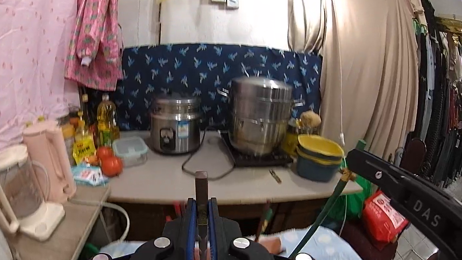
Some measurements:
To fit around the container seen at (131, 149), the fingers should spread 0.145 m.
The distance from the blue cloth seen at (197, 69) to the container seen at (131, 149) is 0.558 m.
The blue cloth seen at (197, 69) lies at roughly 1.041 m from the camera.
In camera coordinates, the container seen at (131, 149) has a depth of 0.837 m.
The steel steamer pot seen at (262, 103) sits 0.755 m from the camera.
